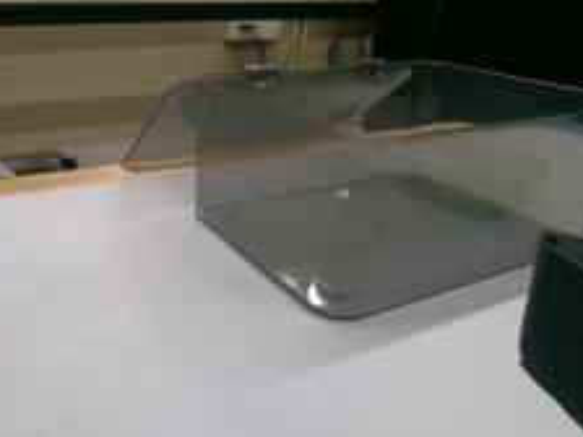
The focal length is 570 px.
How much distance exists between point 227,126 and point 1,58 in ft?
3.902

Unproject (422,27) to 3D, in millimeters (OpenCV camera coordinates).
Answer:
(328, -491, 1526)

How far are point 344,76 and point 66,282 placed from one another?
0.268 m

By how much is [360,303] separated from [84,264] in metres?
0.162

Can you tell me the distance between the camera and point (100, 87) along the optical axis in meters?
1.446

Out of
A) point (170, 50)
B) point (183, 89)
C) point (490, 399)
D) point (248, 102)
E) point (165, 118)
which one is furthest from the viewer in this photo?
point (170, 50)

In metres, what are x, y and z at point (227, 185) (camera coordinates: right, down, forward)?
(-0.041, -0.020, 0.351)

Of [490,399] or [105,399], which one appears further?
[490,399]

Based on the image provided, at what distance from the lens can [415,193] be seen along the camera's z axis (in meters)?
0.288

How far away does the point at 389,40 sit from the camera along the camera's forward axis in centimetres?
157.5

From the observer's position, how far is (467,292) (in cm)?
34.4

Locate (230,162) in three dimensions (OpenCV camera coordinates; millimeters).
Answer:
(-38, -34, 341)

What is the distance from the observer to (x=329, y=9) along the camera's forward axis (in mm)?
1377

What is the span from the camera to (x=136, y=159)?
1.590 ft

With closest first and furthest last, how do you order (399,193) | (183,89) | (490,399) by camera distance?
(490,399)
(399,193)
(183,89)

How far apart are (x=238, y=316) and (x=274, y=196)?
6.7 cm

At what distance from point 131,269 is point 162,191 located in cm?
12.7

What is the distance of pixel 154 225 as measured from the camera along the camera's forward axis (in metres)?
0.384

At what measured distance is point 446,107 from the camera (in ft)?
1.582

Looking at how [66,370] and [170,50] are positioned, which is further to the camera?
[170,50]

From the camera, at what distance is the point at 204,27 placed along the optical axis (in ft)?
5.011

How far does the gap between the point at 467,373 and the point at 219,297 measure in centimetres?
12.6

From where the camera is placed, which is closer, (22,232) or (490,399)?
(490,399)
